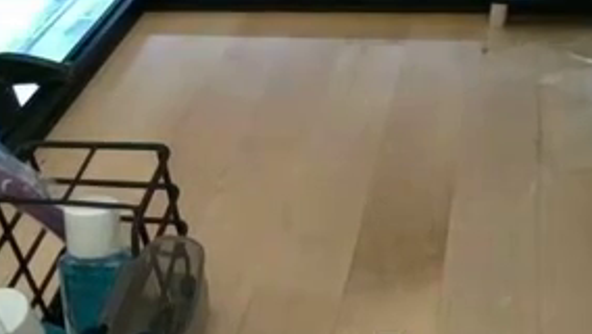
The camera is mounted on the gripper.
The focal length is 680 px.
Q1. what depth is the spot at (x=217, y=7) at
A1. Approx. 24.5 in.

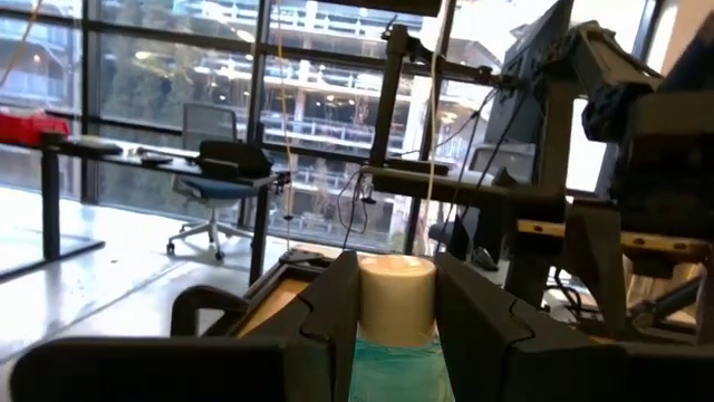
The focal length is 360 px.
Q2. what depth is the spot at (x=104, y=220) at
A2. Approx. 121.5 in.

